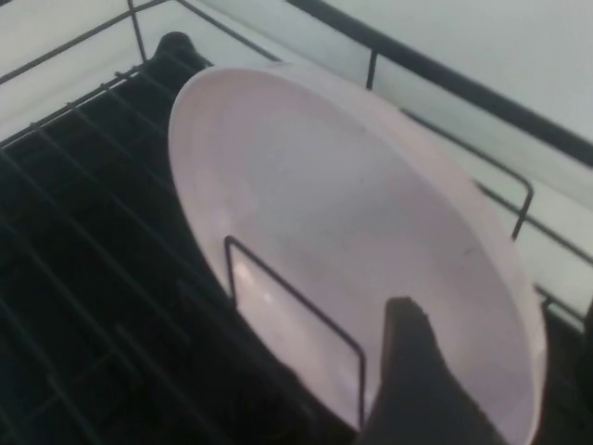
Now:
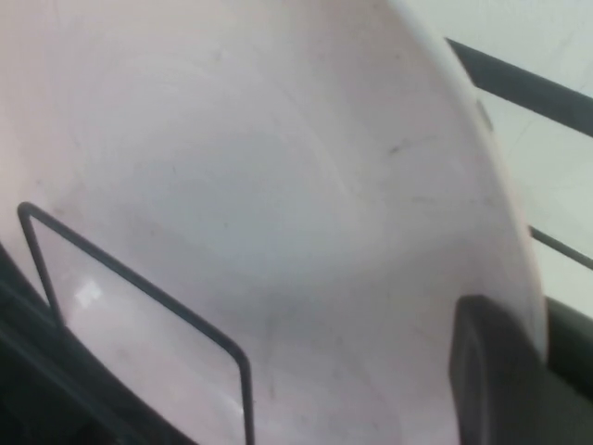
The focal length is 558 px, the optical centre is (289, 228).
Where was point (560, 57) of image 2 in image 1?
out of view
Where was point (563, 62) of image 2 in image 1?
out of view
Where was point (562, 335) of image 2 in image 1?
on the gripper
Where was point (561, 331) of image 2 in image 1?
on the gripper
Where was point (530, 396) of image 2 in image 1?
on the gripper
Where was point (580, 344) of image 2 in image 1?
on the gripper
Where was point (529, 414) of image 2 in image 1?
on the gripper
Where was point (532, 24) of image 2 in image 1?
out of view
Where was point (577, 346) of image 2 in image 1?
on the gripper
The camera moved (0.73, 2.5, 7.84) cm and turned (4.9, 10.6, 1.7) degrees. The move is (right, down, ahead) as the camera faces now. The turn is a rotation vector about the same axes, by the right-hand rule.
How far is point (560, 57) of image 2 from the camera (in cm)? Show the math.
Same point in image 1: out of view, so can't triangulate
Depth ~ 25.3 cm
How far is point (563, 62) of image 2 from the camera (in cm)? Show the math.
Same point in image 1: out of view, so can't triangulate
Depth ~ 25.3 cm
